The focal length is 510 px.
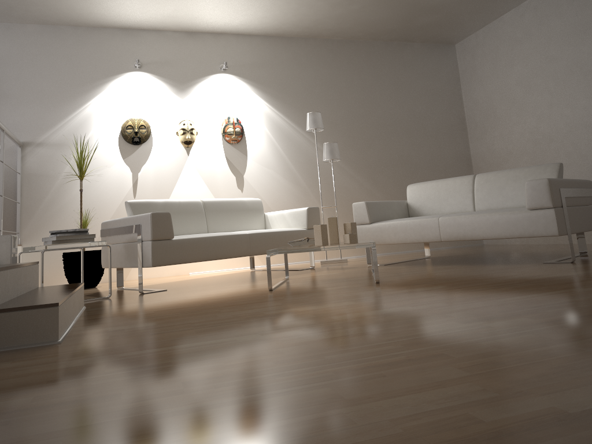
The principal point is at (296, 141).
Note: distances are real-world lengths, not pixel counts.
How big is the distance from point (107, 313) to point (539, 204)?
2.82 metres

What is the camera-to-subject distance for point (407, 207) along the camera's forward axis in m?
4.95

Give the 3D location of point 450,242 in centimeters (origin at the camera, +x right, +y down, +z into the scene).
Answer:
(201, 132, 657)

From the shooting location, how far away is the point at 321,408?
1000 millimetres

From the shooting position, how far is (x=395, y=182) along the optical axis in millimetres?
6495

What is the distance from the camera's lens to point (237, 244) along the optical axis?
415 centimetres

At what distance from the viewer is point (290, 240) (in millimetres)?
4542

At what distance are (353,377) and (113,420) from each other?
53 centimetres

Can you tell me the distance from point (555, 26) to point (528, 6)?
50 cm

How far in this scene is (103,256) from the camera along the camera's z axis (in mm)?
4221

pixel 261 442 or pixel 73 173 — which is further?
pixel 73 173

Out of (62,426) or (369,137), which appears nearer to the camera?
(62,426)

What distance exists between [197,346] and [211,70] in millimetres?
4648

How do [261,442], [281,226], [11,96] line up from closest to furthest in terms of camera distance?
1. [261,442]
2. [281,226]
3. [11,96]

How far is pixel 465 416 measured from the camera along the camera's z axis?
899 mm

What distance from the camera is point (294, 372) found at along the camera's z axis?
127 cm

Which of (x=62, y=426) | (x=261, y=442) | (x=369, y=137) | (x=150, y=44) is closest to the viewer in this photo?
(x=261, y=442)

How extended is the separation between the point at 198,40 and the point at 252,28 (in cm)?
66

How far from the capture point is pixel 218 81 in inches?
237

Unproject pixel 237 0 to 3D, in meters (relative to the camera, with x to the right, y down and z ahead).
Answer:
(-0.62, -1.48, 5.33)

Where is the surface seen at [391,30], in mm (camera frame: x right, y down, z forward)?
(1231, -1416, 6512)

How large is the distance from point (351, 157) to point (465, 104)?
1.91m
